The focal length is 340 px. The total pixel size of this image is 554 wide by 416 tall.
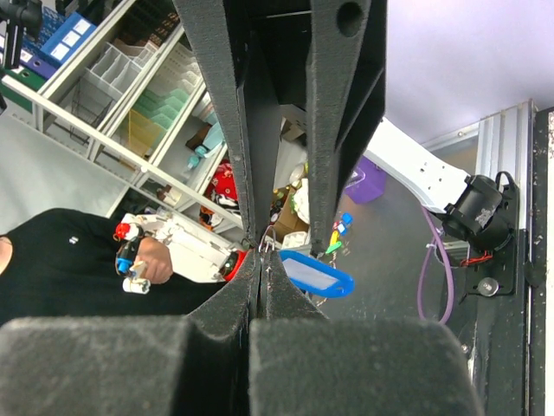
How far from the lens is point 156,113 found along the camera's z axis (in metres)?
2.10

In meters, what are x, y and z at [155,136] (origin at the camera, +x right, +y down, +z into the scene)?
(-0.741, -0.438, 2.025)

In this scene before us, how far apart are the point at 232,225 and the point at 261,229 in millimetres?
2130

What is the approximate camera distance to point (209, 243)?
112.2cm

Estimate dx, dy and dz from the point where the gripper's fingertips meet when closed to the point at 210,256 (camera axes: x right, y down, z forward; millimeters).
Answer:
(-217, 133, 959)

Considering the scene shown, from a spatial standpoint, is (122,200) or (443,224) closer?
(443,224)

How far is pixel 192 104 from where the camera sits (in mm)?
2178

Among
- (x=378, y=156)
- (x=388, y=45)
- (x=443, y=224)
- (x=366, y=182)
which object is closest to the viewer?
(x=378, y=156)

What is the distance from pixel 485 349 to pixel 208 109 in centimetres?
218.4

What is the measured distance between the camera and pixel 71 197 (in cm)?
215.2

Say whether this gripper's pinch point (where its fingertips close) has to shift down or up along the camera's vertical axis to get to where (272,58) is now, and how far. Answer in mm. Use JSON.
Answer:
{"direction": "up", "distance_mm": 86}

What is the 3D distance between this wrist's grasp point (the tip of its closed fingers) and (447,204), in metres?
0.41

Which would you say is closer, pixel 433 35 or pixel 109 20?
pixel 433 35

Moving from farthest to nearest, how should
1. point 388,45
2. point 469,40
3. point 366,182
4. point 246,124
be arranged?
1. point 366,182
2. point 388,45
3. point 469,40
4. point 246,124

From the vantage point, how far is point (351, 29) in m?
0.11

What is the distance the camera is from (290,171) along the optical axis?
304.5 cm

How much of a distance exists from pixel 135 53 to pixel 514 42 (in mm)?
2164

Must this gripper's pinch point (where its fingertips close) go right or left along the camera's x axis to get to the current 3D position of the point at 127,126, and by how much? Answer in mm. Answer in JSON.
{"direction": "left", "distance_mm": 873}

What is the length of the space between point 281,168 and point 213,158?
908mm

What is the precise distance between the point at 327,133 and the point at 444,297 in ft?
1.84

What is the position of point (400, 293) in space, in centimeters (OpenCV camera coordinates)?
(23.4, 16.1, 65.4)

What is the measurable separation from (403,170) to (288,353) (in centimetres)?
47.3

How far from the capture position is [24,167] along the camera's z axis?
2.03 metres

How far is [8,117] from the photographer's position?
6.619ft

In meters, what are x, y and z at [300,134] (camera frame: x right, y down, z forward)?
(0.192, -0.670, 3.040)

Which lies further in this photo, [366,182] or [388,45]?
[366,182]

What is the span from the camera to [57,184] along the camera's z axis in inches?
83.23
